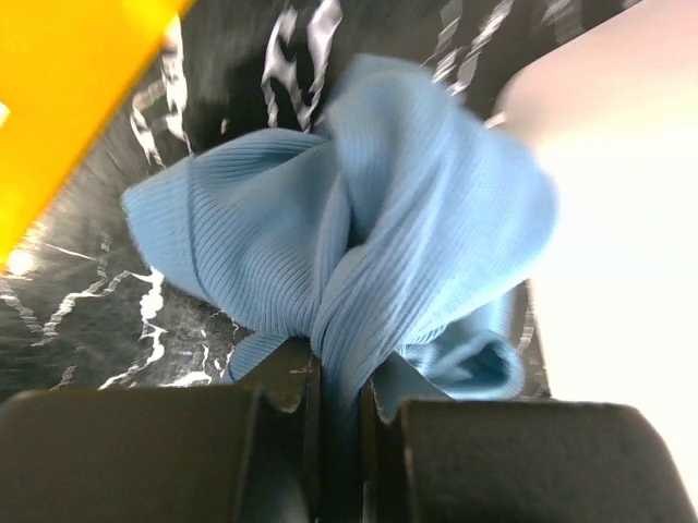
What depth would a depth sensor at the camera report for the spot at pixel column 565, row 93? 7.2 in
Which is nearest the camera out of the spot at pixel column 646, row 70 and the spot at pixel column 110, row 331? The spot at pixel column 646, row 70
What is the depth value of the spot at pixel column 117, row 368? 8.0 in
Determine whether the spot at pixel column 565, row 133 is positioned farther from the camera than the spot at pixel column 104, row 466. Yes
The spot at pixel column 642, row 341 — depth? 7.8 in
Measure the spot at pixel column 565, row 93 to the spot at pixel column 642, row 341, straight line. 4.7 in
